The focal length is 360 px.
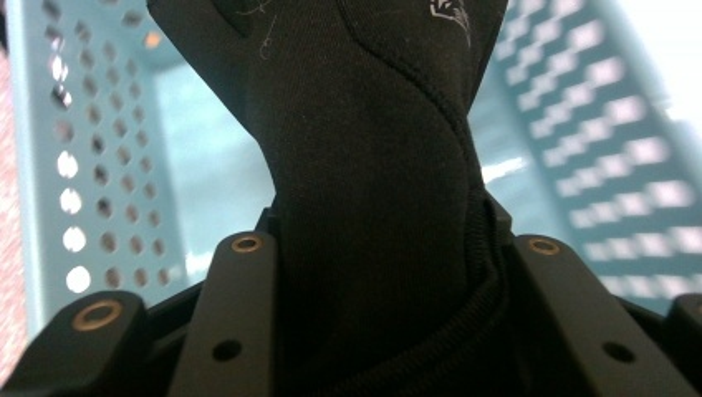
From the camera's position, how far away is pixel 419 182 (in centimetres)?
7.2

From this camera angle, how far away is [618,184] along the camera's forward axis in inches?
5.06

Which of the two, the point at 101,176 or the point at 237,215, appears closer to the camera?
the point at 101,176

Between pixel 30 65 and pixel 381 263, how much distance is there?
16.2cm

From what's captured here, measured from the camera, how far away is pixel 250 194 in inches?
7.65

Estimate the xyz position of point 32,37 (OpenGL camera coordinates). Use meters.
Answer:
(-0.129, 0.065, -0.145)

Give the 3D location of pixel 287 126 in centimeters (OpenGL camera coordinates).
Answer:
(-1.3, 1.5, -7.6)

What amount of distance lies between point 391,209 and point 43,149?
0.453 feet

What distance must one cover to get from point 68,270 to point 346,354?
0.113 metres

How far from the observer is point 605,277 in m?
0.148

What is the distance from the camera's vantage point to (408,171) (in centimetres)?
7.2

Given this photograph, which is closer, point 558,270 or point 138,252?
point 558,270

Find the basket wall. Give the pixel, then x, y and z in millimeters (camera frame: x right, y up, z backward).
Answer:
(75, 166), at (-111, 13, -144)

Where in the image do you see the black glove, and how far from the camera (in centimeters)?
[365,157], 7.3 centimeters

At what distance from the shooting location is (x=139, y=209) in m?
0.172

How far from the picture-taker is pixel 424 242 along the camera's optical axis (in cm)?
7.2

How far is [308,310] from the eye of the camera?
0.251 ft

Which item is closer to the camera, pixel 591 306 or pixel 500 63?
pixel 591 306

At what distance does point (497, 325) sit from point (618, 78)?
98 mm
